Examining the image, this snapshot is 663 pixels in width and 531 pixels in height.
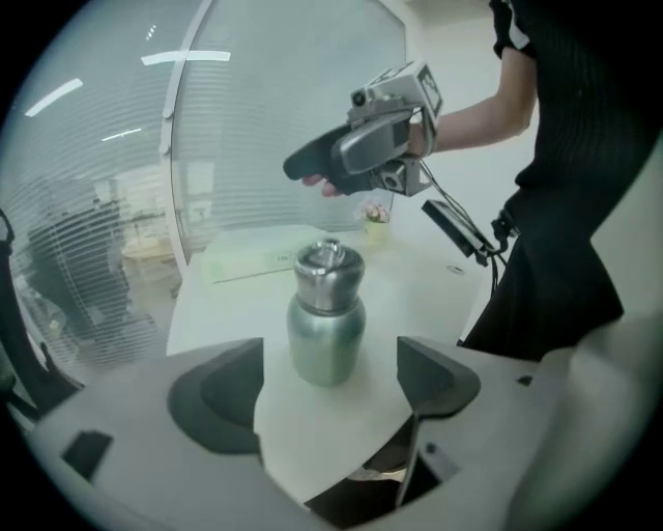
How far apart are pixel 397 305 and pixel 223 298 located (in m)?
0.337

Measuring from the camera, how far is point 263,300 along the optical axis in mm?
268

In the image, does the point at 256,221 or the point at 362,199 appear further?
the point at 362,199

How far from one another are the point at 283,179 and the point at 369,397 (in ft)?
2.050

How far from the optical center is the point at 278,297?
0.921 ft

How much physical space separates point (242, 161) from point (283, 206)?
0.699ft

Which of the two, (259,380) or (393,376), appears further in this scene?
(393,376)

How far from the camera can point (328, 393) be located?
0.141 meters

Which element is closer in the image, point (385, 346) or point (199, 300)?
point (385, 346)

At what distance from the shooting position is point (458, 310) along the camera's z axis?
274 mm

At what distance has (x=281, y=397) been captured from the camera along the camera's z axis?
0.130 meters

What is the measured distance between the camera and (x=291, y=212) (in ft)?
1.910

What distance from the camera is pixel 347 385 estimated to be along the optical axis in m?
0.150

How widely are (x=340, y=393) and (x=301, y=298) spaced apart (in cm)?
12.2

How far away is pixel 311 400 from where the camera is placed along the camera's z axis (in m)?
0.132

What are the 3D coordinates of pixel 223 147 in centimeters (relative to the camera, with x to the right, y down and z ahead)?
(-33.8, -35.7, 35.4)

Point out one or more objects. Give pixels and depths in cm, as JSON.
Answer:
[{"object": "steel travel cup", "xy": [326, 317], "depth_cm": 11.2}]

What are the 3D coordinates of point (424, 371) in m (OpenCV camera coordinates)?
(0.040, 0.047, 0.055)
